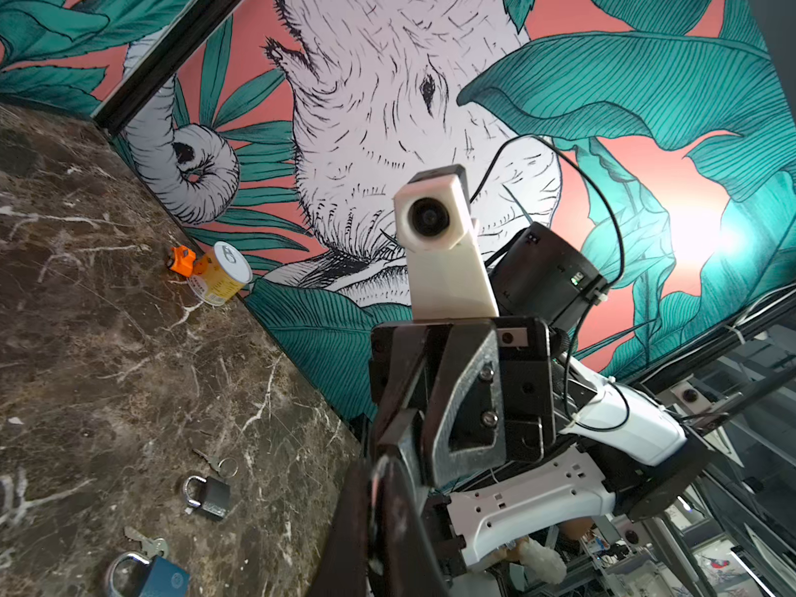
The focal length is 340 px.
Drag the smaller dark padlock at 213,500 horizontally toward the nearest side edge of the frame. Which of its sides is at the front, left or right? left
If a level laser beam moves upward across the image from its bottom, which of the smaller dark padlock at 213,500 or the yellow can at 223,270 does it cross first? the smaller dark padlock
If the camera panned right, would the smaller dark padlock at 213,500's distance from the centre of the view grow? yes
